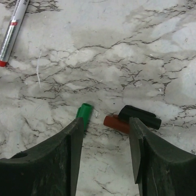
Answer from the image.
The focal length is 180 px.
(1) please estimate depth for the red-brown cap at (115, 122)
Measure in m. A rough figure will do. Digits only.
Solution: 0.18
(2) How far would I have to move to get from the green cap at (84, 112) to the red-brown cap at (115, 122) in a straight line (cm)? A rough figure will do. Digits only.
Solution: 3
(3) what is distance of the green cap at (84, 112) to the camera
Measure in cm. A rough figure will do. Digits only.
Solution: 19
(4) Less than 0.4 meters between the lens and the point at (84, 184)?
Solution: yes
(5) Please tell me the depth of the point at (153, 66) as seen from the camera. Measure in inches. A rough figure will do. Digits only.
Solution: 7
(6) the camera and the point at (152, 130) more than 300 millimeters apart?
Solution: no
